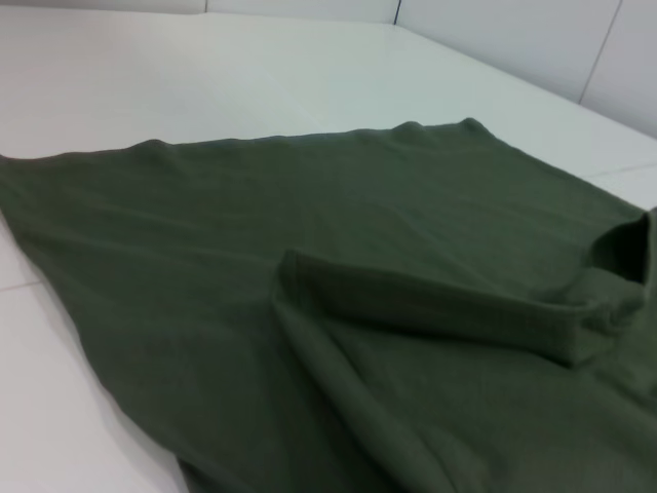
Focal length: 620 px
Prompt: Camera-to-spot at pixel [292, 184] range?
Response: ~497 mm

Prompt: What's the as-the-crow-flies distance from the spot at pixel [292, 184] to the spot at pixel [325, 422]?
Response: ~250 mm

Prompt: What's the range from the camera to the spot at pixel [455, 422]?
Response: ~304 mm

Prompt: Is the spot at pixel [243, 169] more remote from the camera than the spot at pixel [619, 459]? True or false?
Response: true

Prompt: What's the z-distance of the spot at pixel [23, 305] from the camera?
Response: ~320 mm

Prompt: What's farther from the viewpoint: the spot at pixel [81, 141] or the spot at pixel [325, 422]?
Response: the spot at pixel [81, 141]

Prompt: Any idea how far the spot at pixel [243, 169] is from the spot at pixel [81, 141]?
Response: ~128 mm

